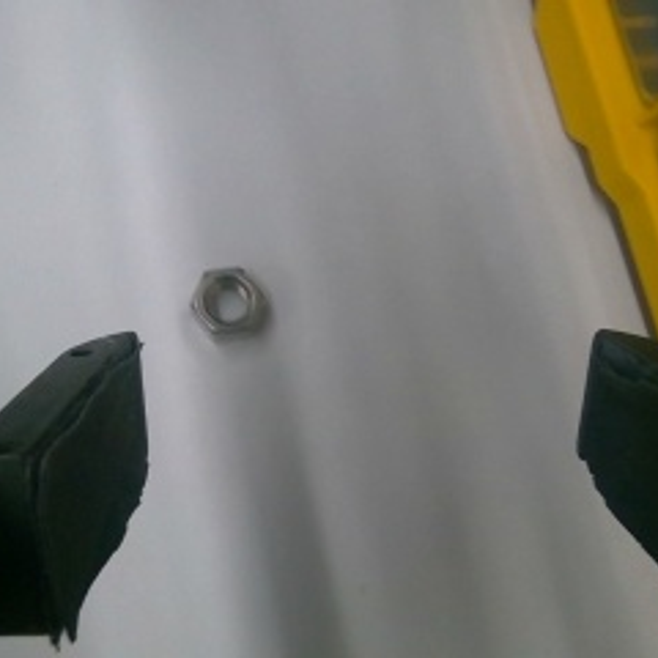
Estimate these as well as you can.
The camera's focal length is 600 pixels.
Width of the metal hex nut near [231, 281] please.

Approx. 2.4 centimetres

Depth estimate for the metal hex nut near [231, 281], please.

Approx. 19.0 centimetres

